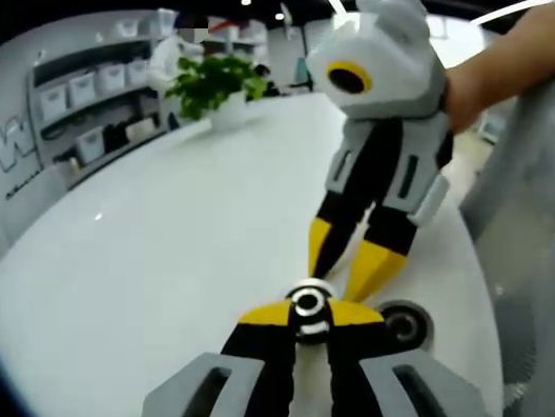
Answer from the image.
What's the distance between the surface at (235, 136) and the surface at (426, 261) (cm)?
about 58.7 cm
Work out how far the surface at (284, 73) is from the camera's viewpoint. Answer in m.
about 4.191 m
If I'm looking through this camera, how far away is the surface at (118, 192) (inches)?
about 17.3 in
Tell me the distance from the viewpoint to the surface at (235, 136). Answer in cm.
about 62.0 cm
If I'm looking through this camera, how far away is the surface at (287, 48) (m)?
about 3.890 m
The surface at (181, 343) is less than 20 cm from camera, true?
yep
